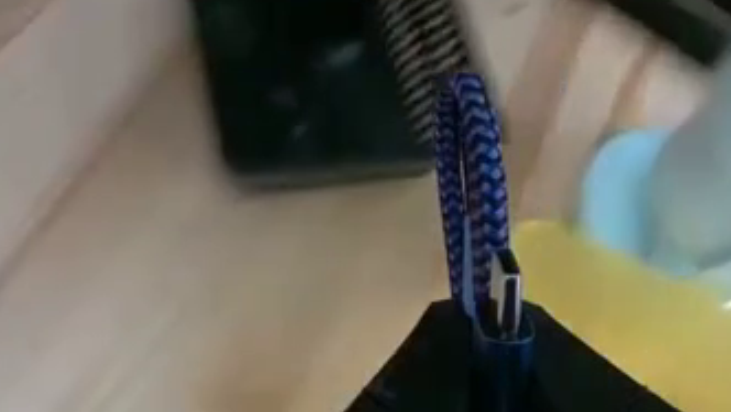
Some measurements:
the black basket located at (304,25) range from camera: 33.4 cm
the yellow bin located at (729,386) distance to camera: 29.3 cm
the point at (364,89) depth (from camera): 32.8 cm
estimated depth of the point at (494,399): 8.8 cm
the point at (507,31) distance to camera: 37.5 cm
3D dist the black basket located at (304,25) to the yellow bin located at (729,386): 24.7 cm
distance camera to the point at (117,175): 28.7 cm
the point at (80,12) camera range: 31.2 cm
